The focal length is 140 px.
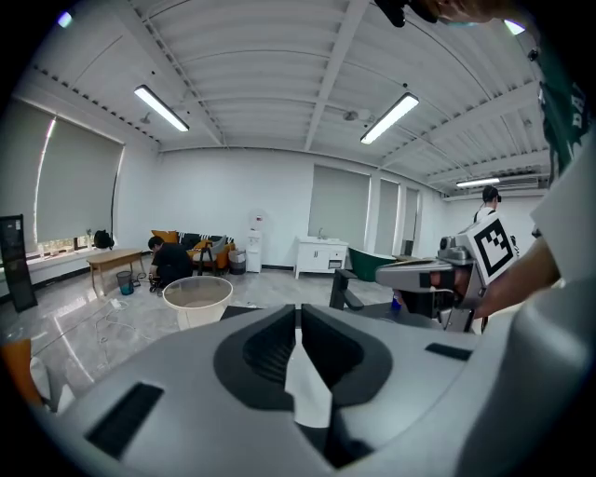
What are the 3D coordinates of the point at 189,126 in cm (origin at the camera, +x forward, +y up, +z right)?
(180.8, 210.1, -206.1)

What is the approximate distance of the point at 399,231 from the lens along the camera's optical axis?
3353 millimetres

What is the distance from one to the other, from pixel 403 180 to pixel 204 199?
5.101 meters

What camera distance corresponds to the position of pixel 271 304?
5.563 feet

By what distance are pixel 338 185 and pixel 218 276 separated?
311.7 centimetres

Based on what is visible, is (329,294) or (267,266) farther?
(267,266)

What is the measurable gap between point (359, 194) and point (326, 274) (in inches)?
81.89

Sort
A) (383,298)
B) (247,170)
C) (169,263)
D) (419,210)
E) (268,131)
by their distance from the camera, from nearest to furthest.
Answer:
(169,263), (383,298), (268,131), (247,170), (419,210)

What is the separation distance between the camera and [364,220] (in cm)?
327.3

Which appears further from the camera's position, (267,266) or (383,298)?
(267,266)

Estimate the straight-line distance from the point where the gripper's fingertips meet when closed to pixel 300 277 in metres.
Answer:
2.673

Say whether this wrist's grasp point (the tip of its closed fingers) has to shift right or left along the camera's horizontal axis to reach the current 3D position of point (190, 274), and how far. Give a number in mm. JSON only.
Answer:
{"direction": "left", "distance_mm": 1552}

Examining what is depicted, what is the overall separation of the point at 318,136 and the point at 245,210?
207.8 centimetres

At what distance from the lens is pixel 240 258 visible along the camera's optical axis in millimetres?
2417

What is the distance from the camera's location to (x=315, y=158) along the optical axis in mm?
2907

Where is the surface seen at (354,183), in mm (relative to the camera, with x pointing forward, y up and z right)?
(3146, 1301, 1339)

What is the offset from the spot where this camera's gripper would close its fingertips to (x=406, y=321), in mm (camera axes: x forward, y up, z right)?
(304, -273, 407)

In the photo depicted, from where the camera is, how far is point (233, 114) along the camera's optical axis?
67.67 inches

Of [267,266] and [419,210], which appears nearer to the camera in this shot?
[267,266]

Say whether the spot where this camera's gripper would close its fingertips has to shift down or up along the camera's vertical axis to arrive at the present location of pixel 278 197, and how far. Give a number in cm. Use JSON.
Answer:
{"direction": "up", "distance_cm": 91.0}

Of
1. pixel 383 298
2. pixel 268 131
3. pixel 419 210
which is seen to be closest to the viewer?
pixel 383 298

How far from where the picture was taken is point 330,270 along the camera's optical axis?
2.657 metres

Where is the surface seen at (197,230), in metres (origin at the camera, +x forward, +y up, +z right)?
(2.679, 0.153, -2.210)

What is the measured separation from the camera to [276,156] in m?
2.784

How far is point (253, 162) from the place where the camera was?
8.954 ft

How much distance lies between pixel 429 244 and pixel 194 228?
6.539 meters

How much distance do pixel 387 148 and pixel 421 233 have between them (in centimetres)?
271.7
